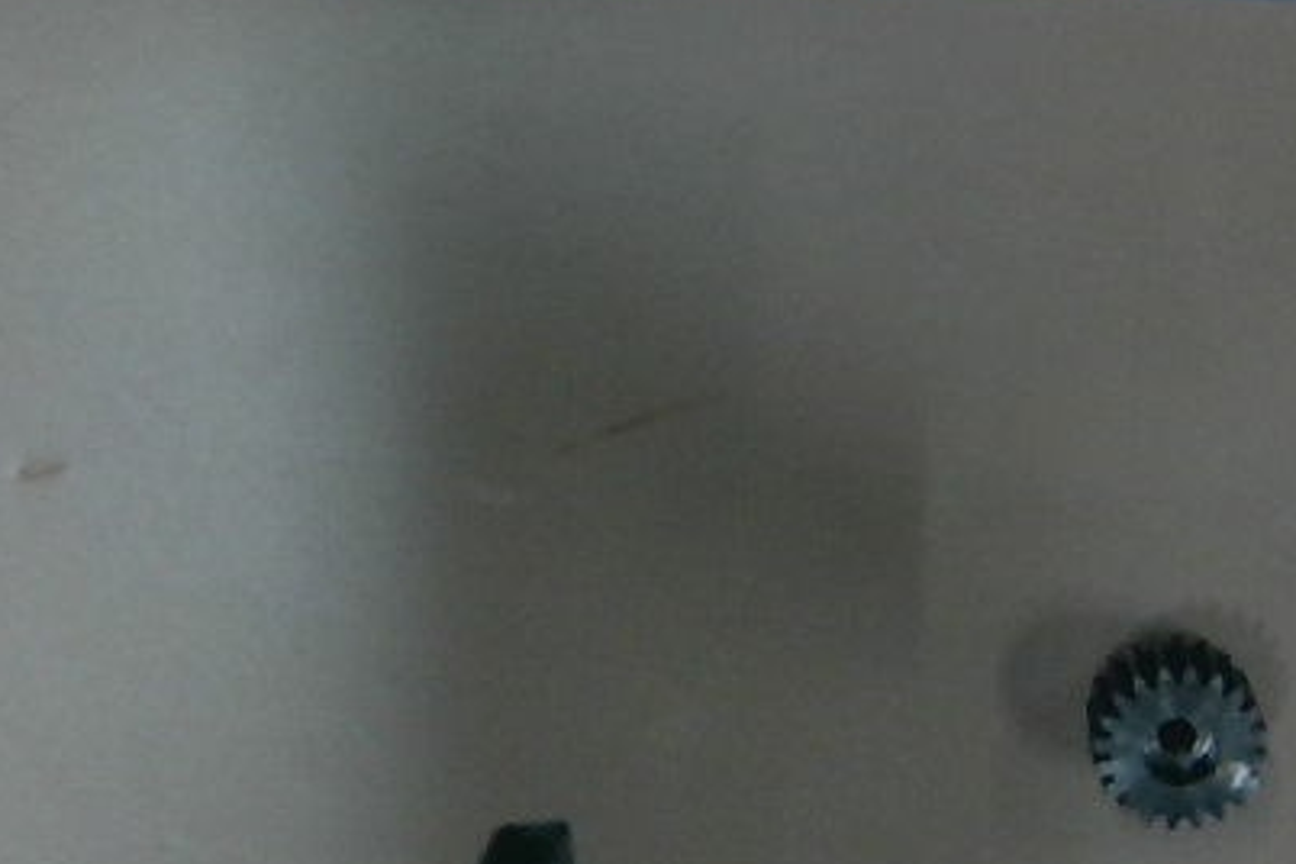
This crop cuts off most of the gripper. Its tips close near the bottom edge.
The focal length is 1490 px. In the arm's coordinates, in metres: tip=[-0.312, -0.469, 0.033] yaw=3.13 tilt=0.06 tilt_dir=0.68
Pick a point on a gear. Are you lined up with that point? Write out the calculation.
Gear: pixel (1178, 736)
Where the gripper would land: (979, 714)
Offset right in the image ~ 0.025 m
Offset up in the image ~ -0.001 m
Image right, in the arm's axes = (cos(yaw), sin(yaw)) = (cos(3.13), sin(3.13)) = (-1.000, 0.012)
Image up, in the arm's axes = (-sin(yaw), cos(yaw)) = (-0.012, -1.000)
Move = offset right * image right + offset up * image up = 0.025 * (-1.000, 0.012) + (-0.001) * (-0.012, -1.000) = (-0.025, 0.001) m
Goal = tip + move = (-0.312, -0.469) + (-0.025, 0.001) = (-0.337, -0.468) m
Length of the move = sqrt((-0.025)**2 + 0.001**2) = 0.025 m
Lined up (within 0.02 m)? 0.025 >= 0.02, so no
